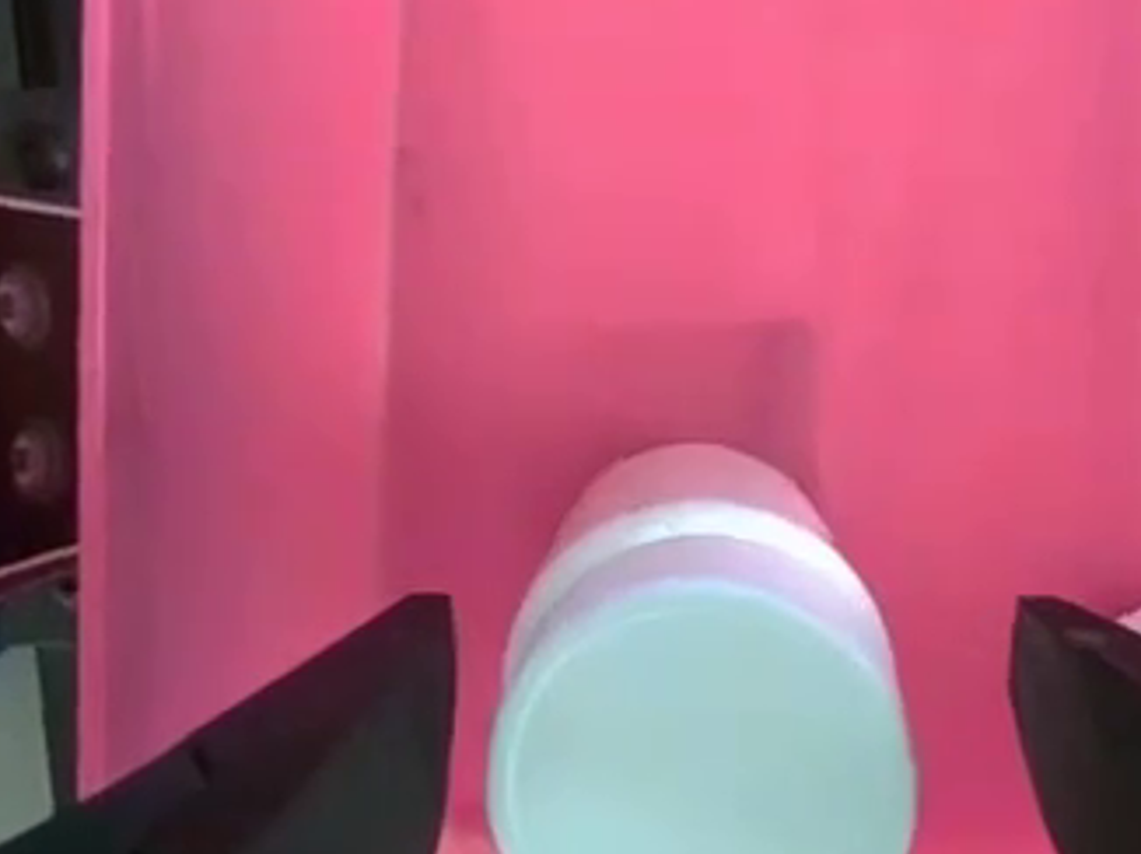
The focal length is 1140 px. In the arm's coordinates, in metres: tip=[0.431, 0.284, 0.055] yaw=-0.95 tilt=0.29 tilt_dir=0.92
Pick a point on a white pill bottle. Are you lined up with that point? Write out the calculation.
White pill bottle: pixel (701, 729)
Going straight down, the gripper lands at: (746, 638)
Error right in the picture ≈ -0.004 m
Error up in the picture ≈ -0.006 m
Picture right, in the arm's axes = (cos(yaw), sin(yaw)) = (cos(-0.95), sin(-0.95)) = (0.582, -0.813)
Picture up, in the arm's axes = (-sin(yaw), cos(yaw)) = (0.813, 0.582)
Move = error right · picture right + error up · picture up = -0.004 · (0.582, -0.813) + (-0.006) · (0.813, 0.582) = (-0.007, 0.000) m
Target = tip + move = (0.431, 0.284) + (-0.007, 0.000) = (0.424, 0.284) m
Distance to move = √((-0.007)² + 0.000²) = 0.007 m
Lined up (within 0.02 m)? 0.007 < 0.02, so yes
